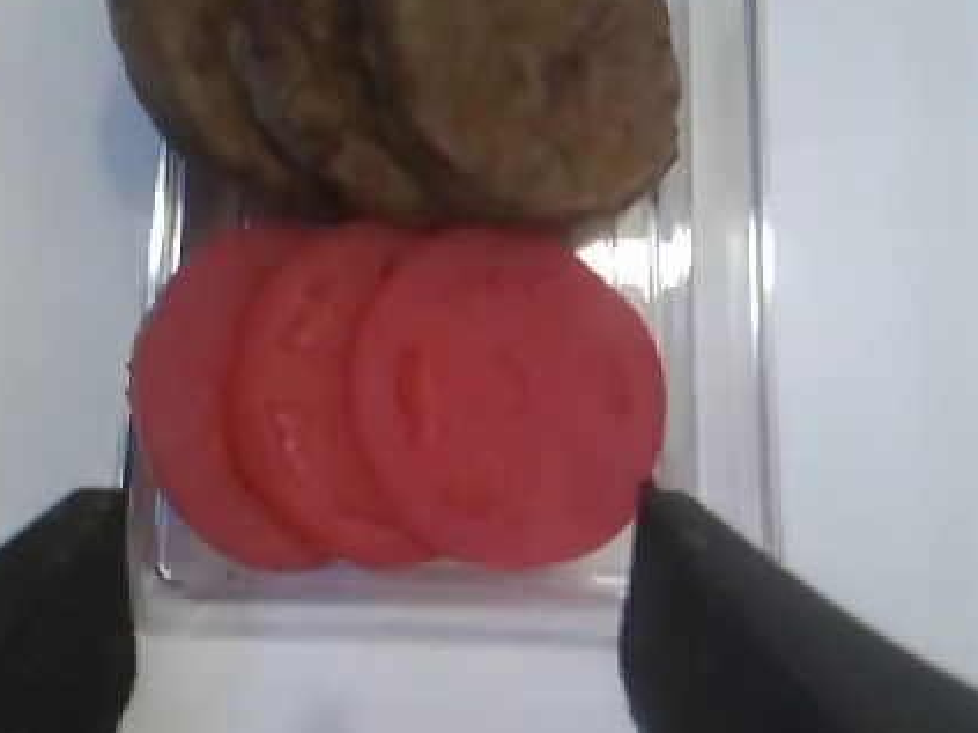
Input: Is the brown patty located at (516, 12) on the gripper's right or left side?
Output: right
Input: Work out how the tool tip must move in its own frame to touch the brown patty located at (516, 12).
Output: right by 3.3 centimetres, then up by 4.3 centimetres, then forward by 16.6 centimetres
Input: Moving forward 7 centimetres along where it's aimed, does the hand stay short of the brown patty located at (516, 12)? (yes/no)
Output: yes
